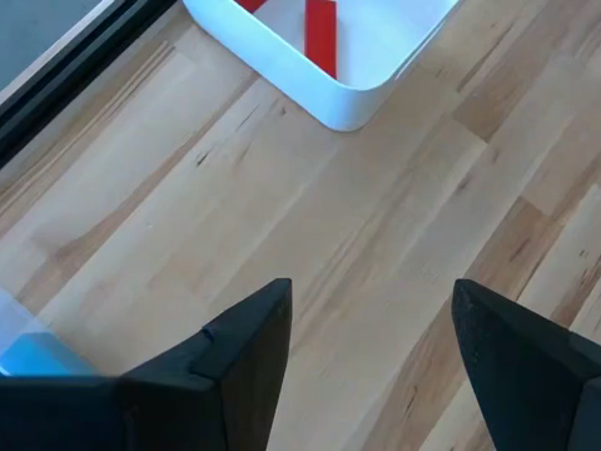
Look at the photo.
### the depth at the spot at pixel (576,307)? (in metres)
About 0.288 metres from the camera.

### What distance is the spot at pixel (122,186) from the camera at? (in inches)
12.4 inches.

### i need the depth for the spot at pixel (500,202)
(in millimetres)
305 millimetres, roughly.

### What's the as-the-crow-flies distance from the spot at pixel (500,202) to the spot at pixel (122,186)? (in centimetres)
The distance is about 28.9 centimetres.

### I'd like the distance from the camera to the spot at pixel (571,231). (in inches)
Roughly 11.8 inches.

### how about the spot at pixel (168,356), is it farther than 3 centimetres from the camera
yes

